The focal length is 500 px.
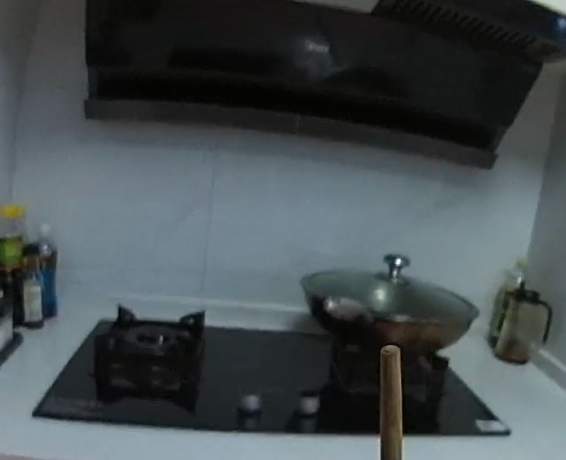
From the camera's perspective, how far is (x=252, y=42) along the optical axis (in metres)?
0.898

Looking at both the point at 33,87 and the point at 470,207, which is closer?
the point at 33,87

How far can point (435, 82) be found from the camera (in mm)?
943

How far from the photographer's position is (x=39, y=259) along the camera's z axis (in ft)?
3.226

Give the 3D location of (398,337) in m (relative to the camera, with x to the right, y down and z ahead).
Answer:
(0.182, 0.168, 0.767)

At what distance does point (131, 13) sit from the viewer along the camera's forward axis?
844 millimetres

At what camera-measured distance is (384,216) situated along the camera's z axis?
3.754 feet

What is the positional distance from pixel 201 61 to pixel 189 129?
0.660 feet

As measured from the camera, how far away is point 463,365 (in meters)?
1.010

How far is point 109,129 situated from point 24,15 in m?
0.349

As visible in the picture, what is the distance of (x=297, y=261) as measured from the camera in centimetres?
114.4

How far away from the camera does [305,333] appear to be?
108.6 centimetres

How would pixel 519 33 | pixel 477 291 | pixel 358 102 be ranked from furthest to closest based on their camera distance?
pixel 477 291, pixel 358 102, pixel 519 33

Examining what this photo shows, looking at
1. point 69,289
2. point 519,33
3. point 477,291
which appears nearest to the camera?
point 519,33

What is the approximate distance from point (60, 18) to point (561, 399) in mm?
1373

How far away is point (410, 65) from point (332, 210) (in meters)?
0.371

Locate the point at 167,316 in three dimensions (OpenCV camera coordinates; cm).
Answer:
(-25.4, 17.8, 107.4)

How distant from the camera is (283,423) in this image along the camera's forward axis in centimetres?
69.5

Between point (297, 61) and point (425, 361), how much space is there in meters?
0.604

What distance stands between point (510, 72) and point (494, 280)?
536 mm

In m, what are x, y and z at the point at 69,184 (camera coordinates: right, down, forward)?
(-0.482, -0.124, 1.074)

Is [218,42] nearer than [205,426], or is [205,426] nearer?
[205,426]

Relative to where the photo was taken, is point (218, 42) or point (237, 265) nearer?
point (218, 42)
